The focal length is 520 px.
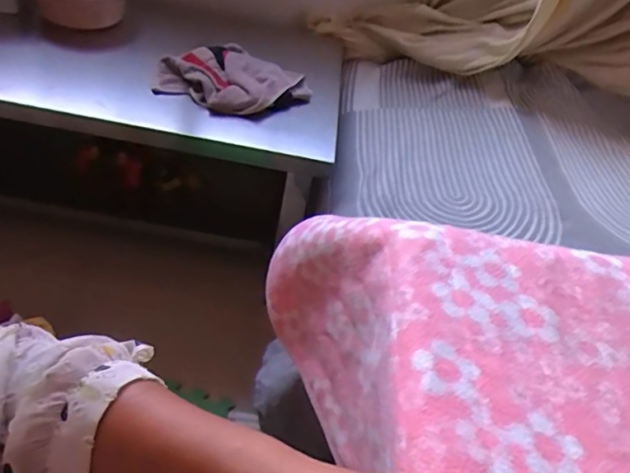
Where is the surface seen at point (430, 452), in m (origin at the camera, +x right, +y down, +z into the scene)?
(0.067, 0.124, 0.307)

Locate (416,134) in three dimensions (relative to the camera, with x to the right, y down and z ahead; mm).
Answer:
(225, -227, 1165)

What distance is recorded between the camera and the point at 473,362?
357 millimetres

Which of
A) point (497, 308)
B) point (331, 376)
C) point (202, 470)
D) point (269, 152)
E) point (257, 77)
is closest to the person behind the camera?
point (202, 470)

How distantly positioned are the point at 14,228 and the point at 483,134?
3.797ft

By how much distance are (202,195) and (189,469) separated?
1195 millimetres

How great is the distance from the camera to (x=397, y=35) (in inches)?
57.00

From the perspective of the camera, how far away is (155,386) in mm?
297

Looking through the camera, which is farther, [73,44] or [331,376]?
[73,44]

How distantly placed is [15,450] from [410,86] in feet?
4.105

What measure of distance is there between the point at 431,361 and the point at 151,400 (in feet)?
0.587

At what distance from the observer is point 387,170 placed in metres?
1.012

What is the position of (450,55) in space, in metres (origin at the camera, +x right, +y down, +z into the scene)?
(0.347, -0.464, 1.336)

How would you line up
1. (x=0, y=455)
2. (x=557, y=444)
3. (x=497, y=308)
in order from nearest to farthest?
(x=0, y=455)
(x=557, y=444)
(x=497, y=308)

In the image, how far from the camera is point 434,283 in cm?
40.6

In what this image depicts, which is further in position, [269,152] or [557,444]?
[269,152]

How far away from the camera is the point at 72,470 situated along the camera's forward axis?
279 millimetres

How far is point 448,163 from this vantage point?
1067 millimetres

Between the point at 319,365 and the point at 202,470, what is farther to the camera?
the point at 319,365

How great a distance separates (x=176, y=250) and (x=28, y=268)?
41.2 centimetres

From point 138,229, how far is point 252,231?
1.200 ft

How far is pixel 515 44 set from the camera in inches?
49.44

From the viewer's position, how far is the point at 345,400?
535mm
